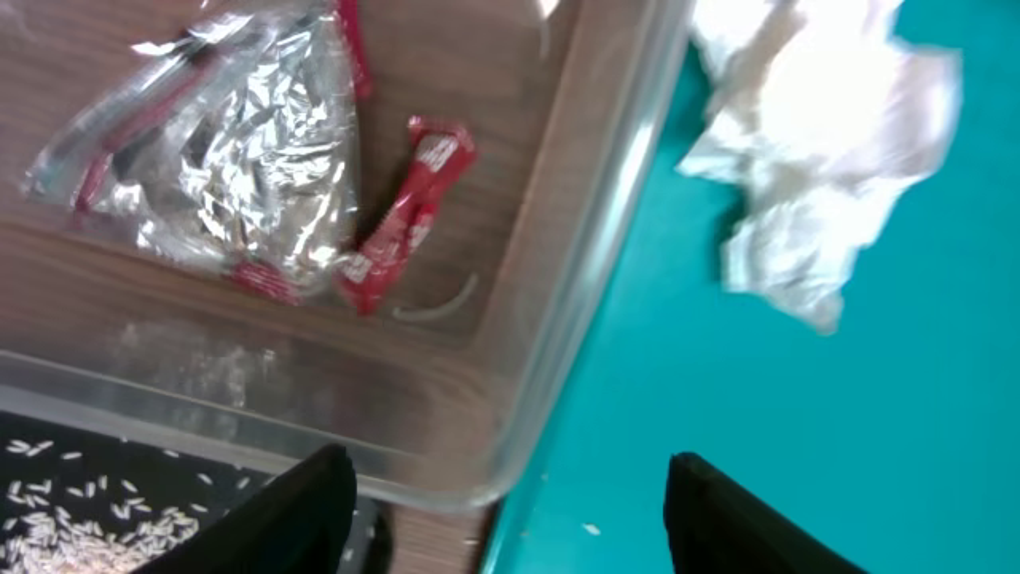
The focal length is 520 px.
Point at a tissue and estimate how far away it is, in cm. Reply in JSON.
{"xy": [834, 104], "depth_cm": 17.0}
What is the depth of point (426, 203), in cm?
21.0
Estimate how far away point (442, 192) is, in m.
0.211
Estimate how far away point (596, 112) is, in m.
0.216
